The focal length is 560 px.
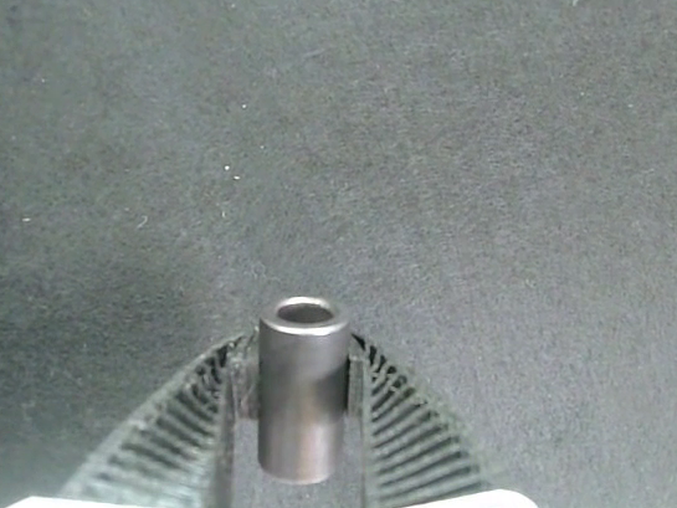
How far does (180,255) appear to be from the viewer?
0.559 feet

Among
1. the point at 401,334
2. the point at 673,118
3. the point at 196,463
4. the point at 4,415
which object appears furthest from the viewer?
the point at 673,118

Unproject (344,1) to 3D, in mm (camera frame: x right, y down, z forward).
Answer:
(2, -85, 192)

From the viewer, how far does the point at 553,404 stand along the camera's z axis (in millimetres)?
203

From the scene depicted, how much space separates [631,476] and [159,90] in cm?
21.1

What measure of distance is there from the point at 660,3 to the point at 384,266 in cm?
16.0

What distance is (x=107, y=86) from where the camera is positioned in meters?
0.17

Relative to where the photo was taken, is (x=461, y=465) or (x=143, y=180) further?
(x=143, y=180)

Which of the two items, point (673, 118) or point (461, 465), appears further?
point (673, 118)

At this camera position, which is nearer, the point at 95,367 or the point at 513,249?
the point at 95,367

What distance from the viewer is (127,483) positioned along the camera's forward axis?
82 millimetres

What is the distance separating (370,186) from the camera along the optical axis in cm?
19.0

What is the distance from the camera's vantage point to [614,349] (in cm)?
21.2

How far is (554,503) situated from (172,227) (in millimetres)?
160

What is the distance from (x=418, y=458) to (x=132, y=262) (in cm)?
11.0

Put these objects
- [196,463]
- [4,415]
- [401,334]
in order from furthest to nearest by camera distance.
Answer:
[401,334]
[4,415]
[196,463]

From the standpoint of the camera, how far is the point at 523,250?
0.673ft

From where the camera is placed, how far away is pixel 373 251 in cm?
18.9

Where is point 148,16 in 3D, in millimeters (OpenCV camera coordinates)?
(-59, -73, 173)

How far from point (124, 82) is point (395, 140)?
89 millimetres

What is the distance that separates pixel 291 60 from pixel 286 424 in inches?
4.72

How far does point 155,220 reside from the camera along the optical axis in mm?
169

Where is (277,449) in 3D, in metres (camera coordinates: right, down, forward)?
(-0.013, 0.042, 0.122)
